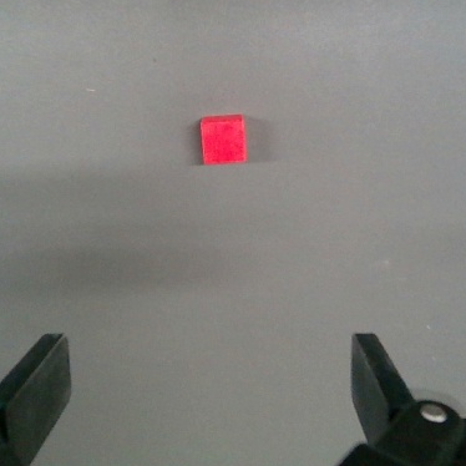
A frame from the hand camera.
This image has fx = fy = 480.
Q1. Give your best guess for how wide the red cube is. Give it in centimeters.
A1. 3.5

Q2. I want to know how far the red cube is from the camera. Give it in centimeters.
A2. 40.3

